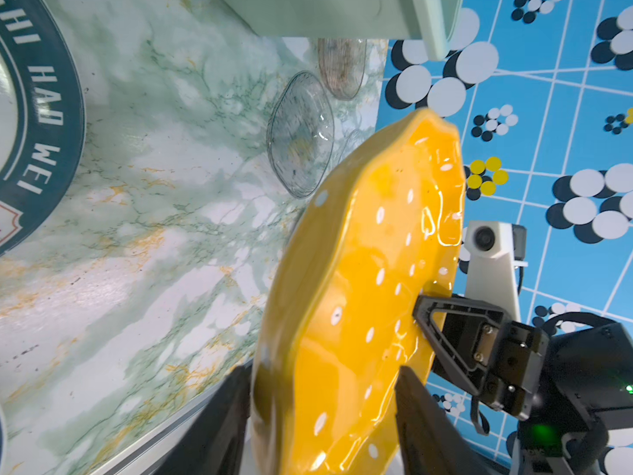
| depth of the bin @ [336, 4] | 21.4 cm |
| the point at [184, 11] range from camera | 22.7 cm |
| the point at [617, 235] vs the point at [396, 18] nearer camera | the point at [396, 18] |
